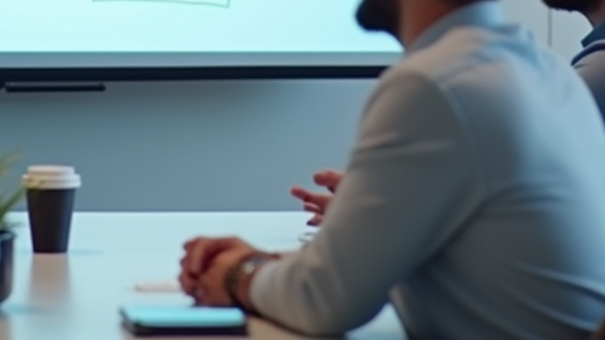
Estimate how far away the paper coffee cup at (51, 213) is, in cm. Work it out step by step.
Edge pixels: (51, 164), (51, 253)
Physical size ~ 10.8 cm
Size in pixels = 253 - 164 = 89 px
Focal length ~ 2870 px
Distance from the camera = focal length * physical size / size in pixels = 2870 * 10.8 / 89 = 348.3 cm
